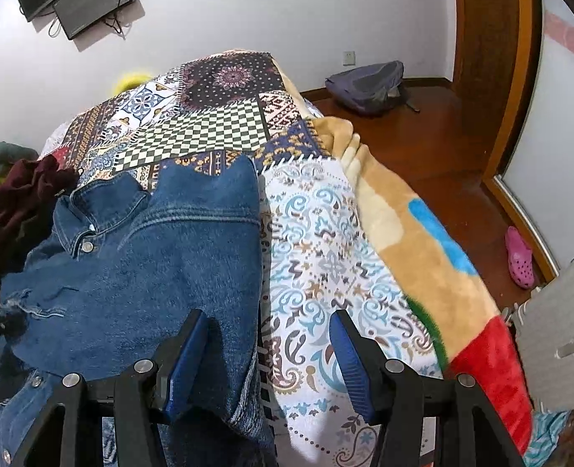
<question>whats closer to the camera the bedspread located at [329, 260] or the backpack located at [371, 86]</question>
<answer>the bedspread</answer>
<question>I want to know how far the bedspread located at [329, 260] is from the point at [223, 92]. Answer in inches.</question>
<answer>21.1 inches</answer>
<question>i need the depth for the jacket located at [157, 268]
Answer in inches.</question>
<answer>5.2 inches</answer>
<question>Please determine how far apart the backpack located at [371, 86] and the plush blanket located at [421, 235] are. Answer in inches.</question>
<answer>49.6 inches</answer>
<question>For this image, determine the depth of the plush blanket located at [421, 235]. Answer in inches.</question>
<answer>8.1 inches</answer>
